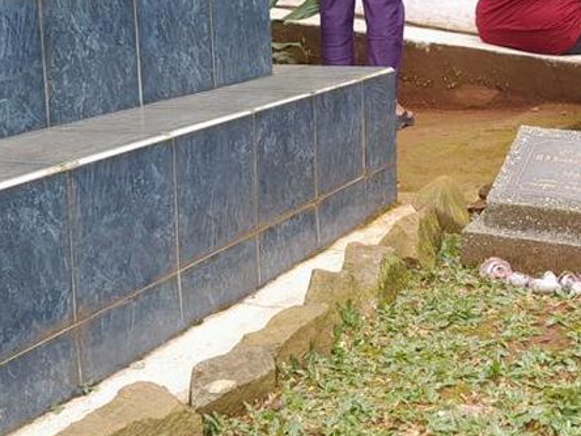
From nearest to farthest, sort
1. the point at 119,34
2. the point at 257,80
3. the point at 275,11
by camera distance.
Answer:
the point at 119,34
the point at 257,80
the point at 275,11

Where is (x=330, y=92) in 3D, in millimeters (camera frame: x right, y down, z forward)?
(137, -426, 3903)

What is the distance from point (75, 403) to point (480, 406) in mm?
955

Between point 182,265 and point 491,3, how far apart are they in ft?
12.5

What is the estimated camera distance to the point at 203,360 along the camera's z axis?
2.88 metres

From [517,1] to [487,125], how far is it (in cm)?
97

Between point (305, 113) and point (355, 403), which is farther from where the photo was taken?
point (305, 113)

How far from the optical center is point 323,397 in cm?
282

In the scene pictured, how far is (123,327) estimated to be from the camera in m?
2.95

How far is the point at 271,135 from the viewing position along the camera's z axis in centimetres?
354

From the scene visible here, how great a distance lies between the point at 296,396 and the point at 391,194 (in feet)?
5.79

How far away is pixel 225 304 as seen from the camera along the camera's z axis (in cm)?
339

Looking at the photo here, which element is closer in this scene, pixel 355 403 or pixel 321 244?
pixel 355 403

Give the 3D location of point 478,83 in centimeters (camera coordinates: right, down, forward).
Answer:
(107, -77, 649)

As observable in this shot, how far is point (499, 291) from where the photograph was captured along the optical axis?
12.2 ft

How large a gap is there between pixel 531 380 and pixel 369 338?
50cm

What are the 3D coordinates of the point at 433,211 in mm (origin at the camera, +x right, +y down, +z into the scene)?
(521, -24, 4156)

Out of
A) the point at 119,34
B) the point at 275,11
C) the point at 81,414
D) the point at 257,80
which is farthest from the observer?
the point at 275,11

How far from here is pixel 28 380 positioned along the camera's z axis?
8.63ft

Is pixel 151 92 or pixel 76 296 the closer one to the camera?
pixel 76 296

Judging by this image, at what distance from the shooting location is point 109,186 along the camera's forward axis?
284 centimetres

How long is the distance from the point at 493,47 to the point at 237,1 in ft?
9.18

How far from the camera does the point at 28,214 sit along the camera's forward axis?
102 inches
